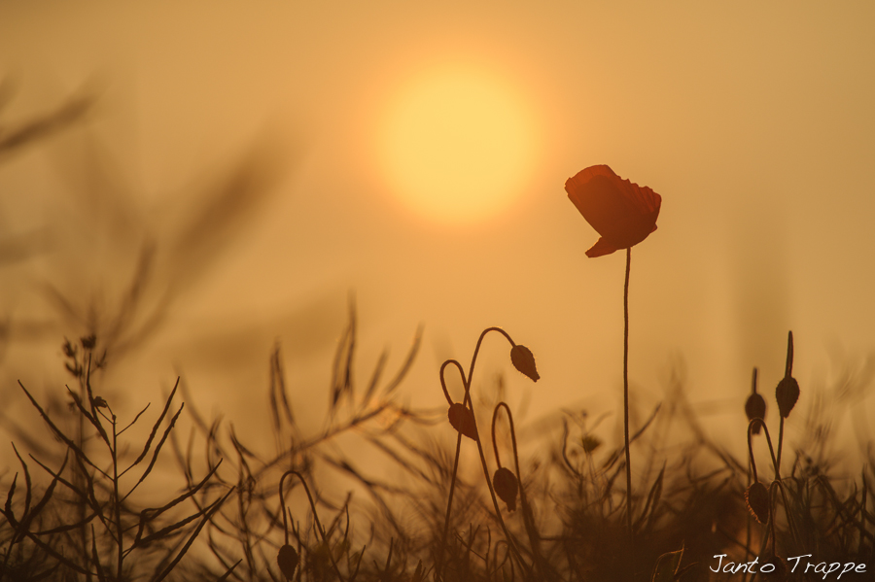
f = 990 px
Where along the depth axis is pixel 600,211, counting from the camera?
The depth at pixel 600,211 is 23.9 inches.
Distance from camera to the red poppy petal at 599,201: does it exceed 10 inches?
yes
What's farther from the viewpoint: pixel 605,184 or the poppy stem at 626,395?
Given pixel 605,184 and the poppy stem at 626,395, the farther one from the lens is pixel 605,184.
